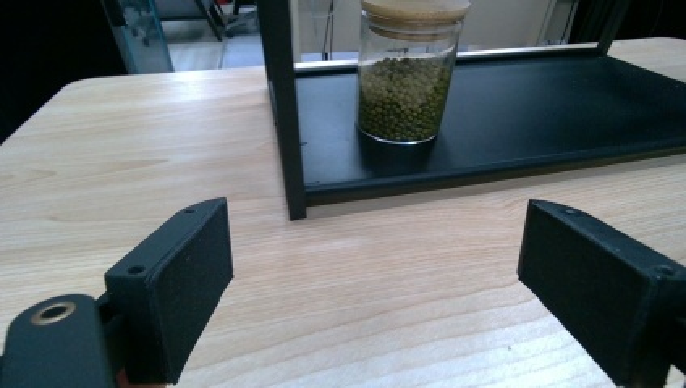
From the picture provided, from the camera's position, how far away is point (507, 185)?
0.739 feet

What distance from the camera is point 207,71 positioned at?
1.276 ft

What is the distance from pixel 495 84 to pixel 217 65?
2.466 m

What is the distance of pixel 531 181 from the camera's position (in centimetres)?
22.8

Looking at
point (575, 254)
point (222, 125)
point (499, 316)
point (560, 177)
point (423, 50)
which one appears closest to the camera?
point (575, 254)

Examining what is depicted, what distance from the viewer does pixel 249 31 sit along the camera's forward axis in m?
3.135

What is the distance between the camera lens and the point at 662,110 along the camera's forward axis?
29.1cm

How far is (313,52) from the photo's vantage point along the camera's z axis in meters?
1.505

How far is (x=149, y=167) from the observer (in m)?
0.241

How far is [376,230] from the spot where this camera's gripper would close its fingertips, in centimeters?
8.0

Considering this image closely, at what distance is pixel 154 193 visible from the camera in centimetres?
21.7

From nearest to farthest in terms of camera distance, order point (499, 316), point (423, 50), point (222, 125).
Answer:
point (499, 316) < point (423, 50) < point (222, 125)

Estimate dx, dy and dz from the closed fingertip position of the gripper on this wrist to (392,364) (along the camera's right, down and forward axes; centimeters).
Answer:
(0.9, 5.8, 2.1)

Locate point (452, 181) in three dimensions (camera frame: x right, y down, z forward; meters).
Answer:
(0.068, -0.008, 0.220)

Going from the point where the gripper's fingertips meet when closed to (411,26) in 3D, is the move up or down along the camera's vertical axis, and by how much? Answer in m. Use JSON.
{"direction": "up", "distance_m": 0.103}

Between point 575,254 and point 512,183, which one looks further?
point 512,183

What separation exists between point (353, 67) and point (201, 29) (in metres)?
3.359

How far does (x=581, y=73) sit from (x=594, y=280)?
37.6 centimetres

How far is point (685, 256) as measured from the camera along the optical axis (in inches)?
6.98

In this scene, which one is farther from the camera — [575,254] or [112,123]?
[112,123]

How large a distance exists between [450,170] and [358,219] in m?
0.064

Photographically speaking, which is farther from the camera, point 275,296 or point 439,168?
point 439,168

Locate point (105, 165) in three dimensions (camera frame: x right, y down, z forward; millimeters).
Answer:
(-165, -20, 242)

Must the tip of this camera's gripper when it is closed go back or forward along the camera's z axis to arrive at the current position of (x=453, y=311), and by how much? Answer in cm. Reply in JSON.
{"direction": "forward", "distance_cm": 3.9}

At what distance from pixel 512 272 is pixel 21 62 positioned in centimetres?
132.1

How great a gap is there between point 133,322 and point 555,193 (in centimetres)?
23.2

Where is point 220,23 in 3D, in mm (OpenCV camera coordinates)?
(-1114, -1558, 3180)
